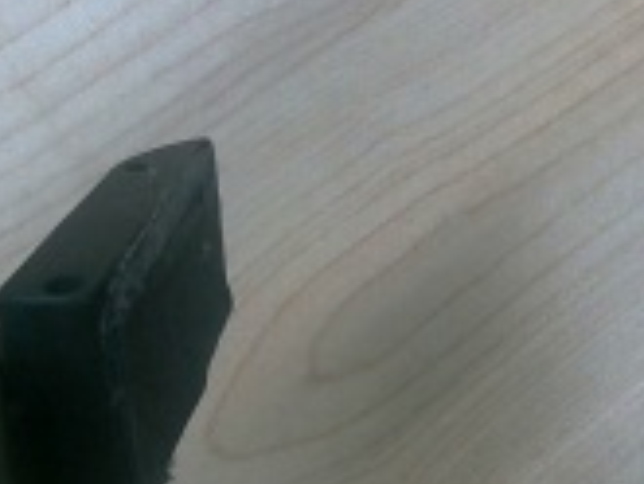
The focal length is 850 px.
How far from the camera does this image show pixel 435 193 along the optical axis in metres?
0.153

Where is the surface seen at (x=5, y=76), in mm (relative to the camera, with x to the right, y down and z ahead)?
(-57, -30, 161)

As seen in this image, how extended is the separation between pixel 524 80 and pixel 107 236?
94mm

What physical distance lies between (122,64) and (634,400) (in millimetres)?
111

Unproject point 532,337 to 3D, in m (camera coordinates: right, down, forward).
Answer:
(0.038, 0.017, 0.150)

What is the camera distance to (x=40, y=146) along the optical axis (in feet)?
0.522

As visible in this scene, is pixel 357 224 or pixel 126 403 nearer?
pixel 126 403

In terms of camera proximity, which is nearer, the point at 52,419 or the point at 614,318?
the point at 52,419

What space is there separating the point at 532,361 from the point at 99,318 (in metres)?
0.094

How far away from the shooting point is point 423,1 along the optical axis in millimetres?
156

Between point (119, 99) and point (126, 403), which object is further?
point (119, 99)

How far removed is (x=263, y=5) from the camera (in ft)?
0.519

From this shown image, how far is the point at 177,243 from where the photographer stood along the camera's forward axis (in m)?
0.093

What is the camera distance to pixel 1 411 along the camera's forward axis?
0.073 meters

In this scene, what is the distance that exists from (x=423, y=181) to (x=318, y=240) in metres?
0.022

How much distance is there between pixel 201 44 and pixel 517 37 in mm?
59

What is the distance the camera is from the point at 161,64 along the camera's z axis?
15.9cm

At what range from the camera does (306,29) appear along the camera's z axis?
0.157m

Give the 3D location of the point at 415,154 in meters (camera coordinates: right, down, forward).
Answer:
(0.017, -0.016, 0.154)

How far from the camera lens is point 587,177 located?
0.151 m

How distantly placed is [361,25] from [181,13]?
0.033 meters
